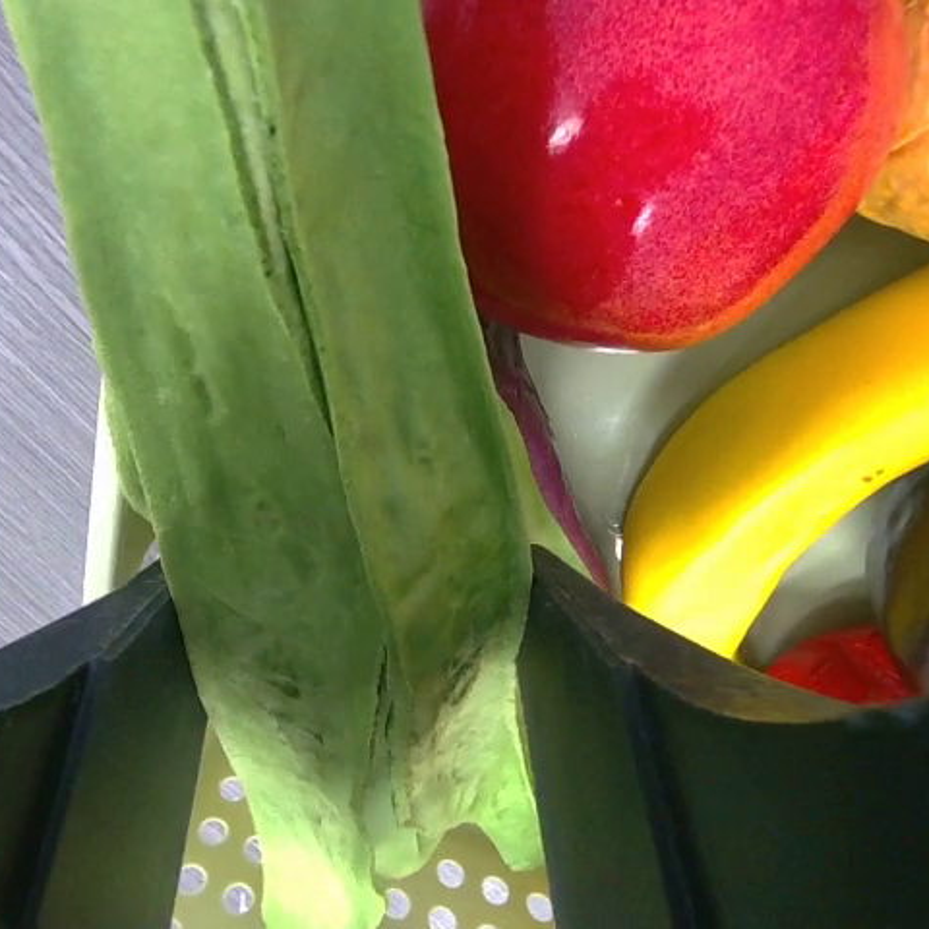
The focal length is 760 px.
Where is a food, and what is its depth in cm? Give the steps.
Pixel: (871, 395)
Endpoints: (755, 363), (866, 494)
Span in the image = √((866 - 755)² + (494 - 363)²) = 172 px
Physical span ≈ 3.3 cm
Depth = focal length · physical span / span in the image = 760 · 3.3 / 172 = 14.6 cm
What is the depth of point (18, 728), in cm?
6.3
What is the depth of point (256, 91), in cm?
7.9
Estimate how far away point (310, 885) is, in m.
0.14
